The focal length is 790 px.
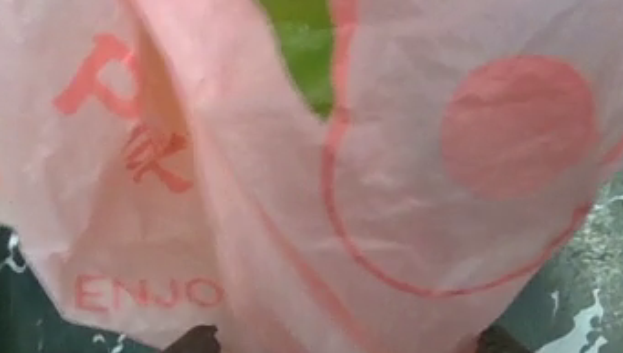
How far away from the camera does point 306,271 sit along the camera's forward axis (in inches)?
4.68

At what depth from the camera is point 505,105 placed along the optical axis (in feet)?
0.343

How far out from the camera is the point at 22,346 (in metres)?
0.308

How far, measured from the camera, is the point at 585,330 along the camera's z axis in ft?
0.866

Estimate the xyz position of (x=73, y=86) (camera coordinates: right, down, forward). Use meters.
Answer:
(-0.036, -0.013, 0.125)

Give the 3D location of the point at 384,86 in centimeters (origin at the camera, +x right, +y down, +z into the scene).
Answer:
(1.0, -1.2, 10.6)

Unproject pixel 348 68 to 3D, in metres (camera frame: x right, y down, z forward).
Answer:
(0.005, -0.014, 0.106)

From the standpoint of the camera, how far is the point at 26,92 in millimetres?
126

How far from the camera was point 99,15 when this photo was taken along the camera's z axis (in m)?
0.119

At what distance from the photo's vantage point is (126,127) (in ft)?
0.420

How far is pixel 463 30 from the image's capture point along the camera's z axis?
0.101 metres

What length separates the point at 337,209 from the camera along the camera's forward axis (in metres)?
0.114

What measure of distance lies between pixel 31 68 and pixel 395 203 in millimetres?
59
